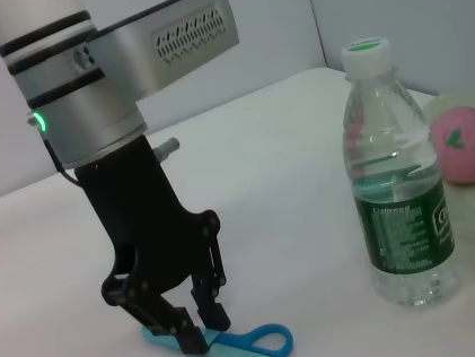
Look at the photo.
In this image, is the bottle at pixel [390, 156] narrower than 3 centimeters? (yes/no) no
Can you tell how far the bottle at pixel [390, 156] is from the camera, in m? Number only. 0.422
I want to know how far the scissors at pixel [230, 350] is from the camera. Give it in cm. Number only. 45.5
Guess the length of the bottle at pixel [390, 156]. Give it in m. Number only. 0.183
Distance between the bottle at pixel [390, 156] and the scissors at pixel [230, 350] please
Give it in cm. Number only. 17.0
